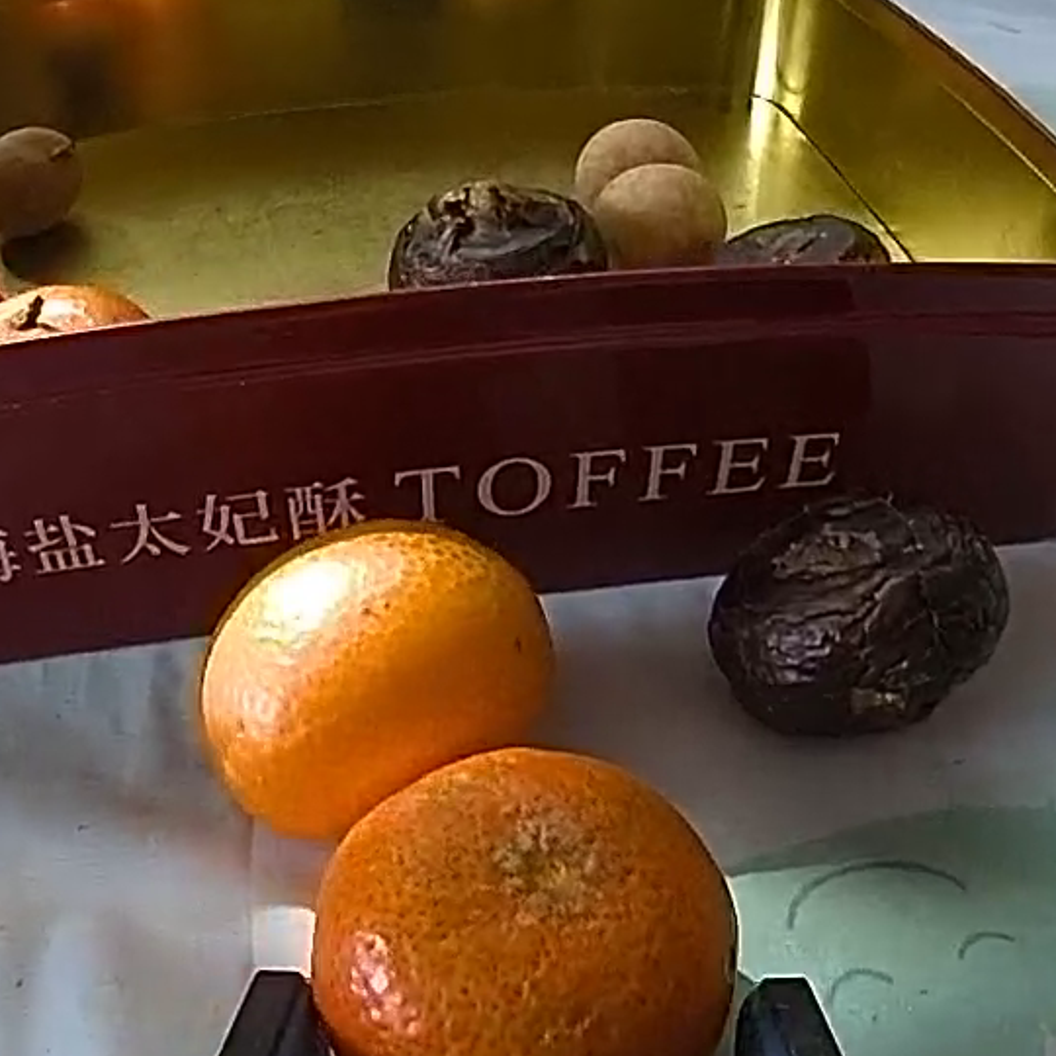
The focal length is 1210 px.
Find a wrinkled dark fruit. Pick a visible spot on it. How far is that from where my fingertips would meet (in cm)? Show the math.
Where the fingertips would meet: at (525, 1006), depth ≈ 13.1 cm
Wrinkled dark fruit: at (861, 609), depth ≈ 13.8 cm
Ahead = object depth − fingertip depth = 13.8 − 13.1 = 0.7 cm
Right of the fingertips ≈ 3.9 cm
Down from the fingertips ≈ -4.5 cm
Straight-line distance = √(ahead² + right² + down²) = √(0.7² + 3.9² + (-4.5)²) = 6.0 cm
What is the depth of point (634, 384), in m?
0.148
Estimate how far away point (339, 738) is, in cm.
12.5
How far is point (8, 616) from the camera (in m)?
0.157
